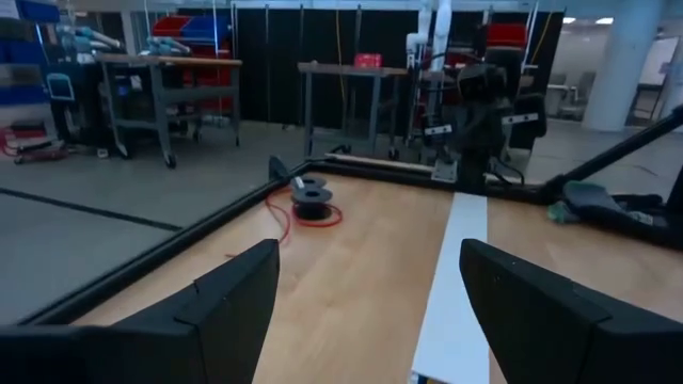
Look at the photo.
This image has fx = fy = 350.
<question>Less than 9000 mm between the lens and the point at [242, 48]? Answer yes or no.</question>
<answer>Yes</answer>
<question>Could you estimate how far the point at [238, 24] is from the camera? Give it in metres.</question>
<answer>The depth is 4.109 m.</answer>
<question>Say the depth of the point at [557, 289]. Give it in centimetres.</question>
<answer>I'd say 7.2 cm.</answer>
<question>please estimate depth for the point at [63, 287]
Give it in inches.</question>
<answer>Maybe 59.9 in.</answer>
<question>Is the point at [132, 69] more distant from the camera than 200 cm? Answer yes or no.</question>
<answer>Yes</answer>
